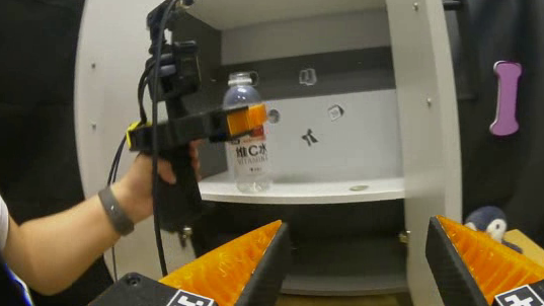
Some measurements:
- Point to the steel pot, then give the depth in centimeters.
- I can't tell, because I don't see any steel pot.
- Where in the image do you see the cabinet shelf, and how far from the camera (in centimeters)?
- [326, 190], 55.5cm
